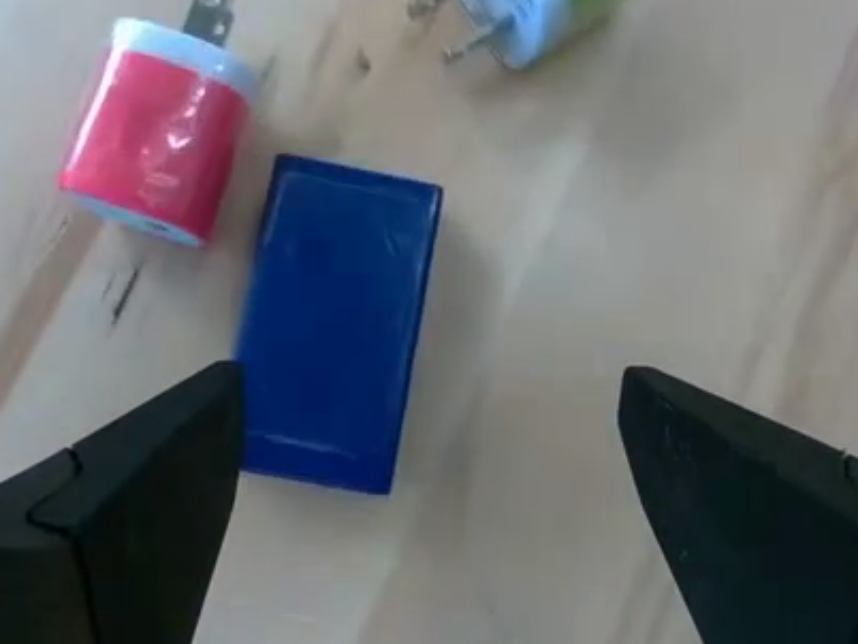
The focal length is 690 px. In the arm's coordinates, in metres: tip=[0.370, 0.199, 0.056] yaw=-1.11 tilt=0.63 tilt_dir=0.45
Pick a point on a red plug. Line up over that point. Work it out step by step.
Red plug: at (159, 135)
Where the gripper would land: (418, 425)
Error right in the picture ≈ -0.048 m
Error up in the picture ≈ 0.048 m
Picture right, in the arm's axes = (cos(yaw), sin(yaw)) = (cos(-1.11), sin(-1.11)) = (0.445, -0.896)
Picture up, in the arm's axes = (-sin(yaw), cos(yaw)) = (0.896, 0.445)
Move = error right × picture right + error up × picture up = -0.048 × (0.445, -0.896) + 0.048 × (0.896, 0.445) = (0.022, 0.064) m
New position = tip + move = (0.370, 0.199) + (0.022, 0.064) = (0.392, 0.263) m
Length of the move = √(0.022² + 0.064²) = 0.068 m
Lined up already (within 0.02 m)? 0.068 ≥ 0.02, so no
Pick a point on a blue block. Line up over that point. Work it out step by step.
Blue block: at (336, 320)
Where the gripper would land: (418, 425)
Error right in the picture ≈ -0.017 m
Error up in the picture ≈ 0.018 m
Picture right, in the arm's axes = (cos(yaw), sin(yaw)) = (cos(-1.11), sin(-1.11)) = (0.445, -0.896)
Picture up, in the arm's axes = (-sin(yaw), cos(yaw)) = (0.896, 0.445)
Move = error right × picture right + error up × picture up = -0.017 × (0.445, -0.896) + 0.018 × (0.896, 0.445) = (0.009, 0.023) m
New position = tip + move = (0.370, 0.199) + (0.009, 0.023) = (0.379, 0.222) m
Length of the move = √(0.009² + 0.023²) = 0.025 m
Lined up already (within 0.02 m)? 0.025 ≥ 0.02, so no
